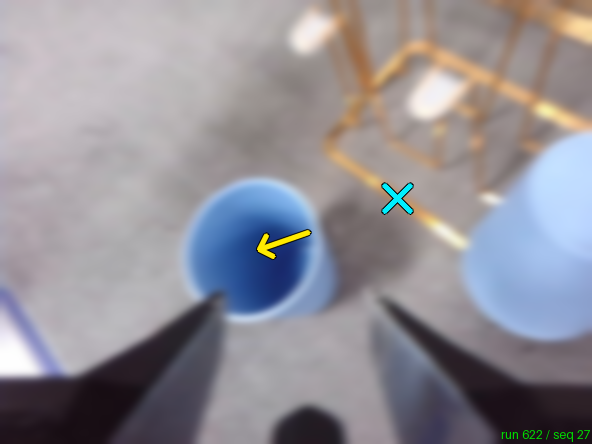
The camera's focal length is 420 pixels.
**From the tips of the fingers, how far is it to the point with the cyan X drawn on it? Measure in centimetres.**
Approximately 22.2 cm.

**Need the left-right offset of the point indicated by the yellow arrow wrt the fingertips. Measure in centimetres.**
It comes to 3.4 cm left.

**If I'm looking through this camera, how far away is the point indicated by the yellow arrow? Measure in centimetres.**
The camera is 31.3 cm from the point indicated by the yellow arrow.

